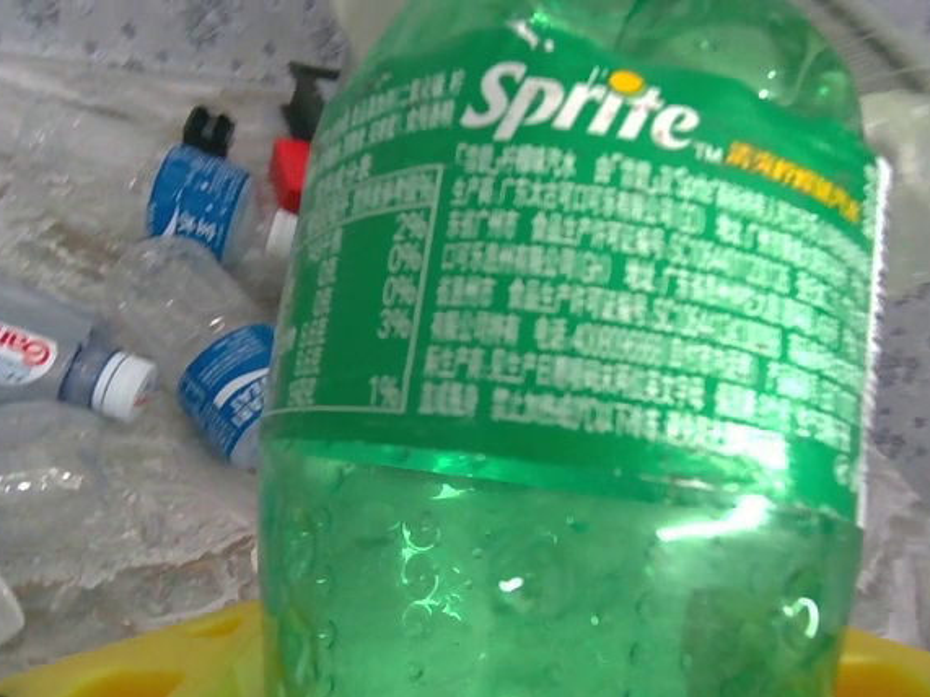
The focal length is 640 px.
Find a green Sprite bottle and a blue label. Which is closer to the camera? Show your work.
Green Sprite bottle: pixel (564, 424), depth ≈ 5.5 cm
Blue label: pixel (199, 191), depth ≈ 37.5 cm
Compare the depths: 5.5 < 37.5
Answer: green Sprite bottle
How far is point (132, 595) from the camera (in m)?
0.29
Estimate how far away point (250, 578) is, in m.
0.31
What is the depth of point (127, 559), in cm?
29.7
